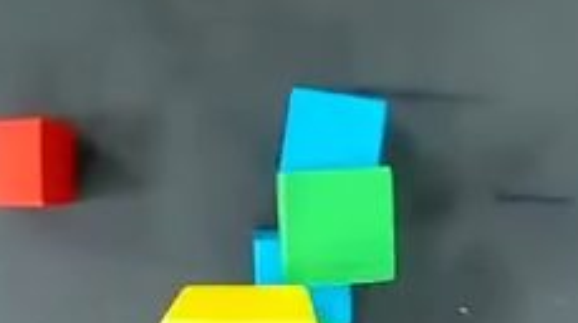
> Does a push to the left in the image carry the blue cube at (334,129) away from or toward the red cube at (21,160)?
toward
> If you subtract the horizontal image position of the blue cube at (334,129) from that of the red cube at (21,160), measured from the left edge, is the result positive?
no
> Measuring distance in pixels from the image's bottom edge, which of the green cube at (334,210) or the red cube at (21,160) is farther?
the red cube
